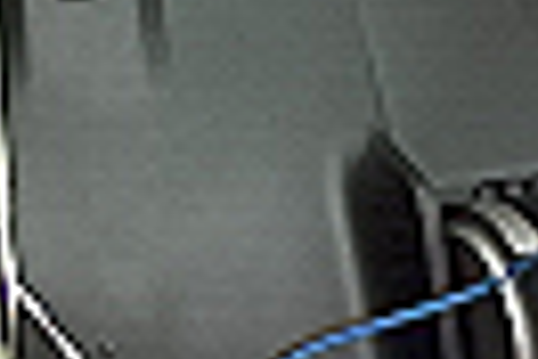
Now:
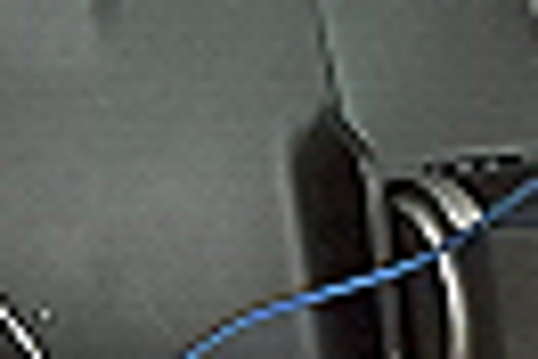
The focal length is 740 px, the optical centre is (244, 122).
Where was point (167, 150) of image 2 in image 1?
[219, 182]
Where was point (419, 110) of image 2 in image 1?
[466, 132]
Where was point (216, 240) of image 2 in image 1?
[271, 270]
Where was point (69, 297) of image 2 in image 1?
[128, 330]
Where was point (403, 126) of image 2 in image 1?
[451, 149]
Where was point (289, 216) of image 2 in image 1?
[343, 244]
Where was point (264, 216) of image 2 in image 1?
[318, 245]
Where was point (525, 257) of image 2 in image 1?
out of view
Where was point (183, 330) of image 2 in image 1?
out of view
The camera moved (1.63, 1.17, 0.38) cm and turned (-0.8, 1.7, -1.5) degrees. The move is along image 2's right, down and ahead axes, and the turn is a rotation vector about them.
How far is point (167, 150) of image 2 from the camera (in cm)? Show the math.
Match in image 1: (219, 182)
Lens distortion: small
Corrected for the turn = (219, 182) rotated by (0.8, -1.7, 1.5) degrees = (196, 171)
Parallax in x = 196 - 167 = 29 px
Pixels from centre = 196 - 244 = -48 px
Depth = (focal length · move right - pixels from centre · move ahead) / parallax = (740 · 1.63 - (-48) · 0.38) / 29 = (1206.2 - (-18.24)) / 29 = 1224.44 / 29 = 42.2 cm
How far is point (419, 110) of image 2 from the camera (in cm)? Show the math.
Match in image 1: (466, 132)
Lens distortion: small
Corrected for the turn = (466, 132) rotated by (0.8, -1.7, 1.5) degrees = (442, 127)
Parallax in x = 442 - 419 = 23 px
Pixels from centre = 442 - 244 = 198 px
Depth = (focal length · move right - pixels from centre · move ahead) / parallax = (740 · 1.63 - 198 · 0.38) / 23 = (1206.2 - 75.24) / 23 = 1130.96 / 23 = 49.2 cm
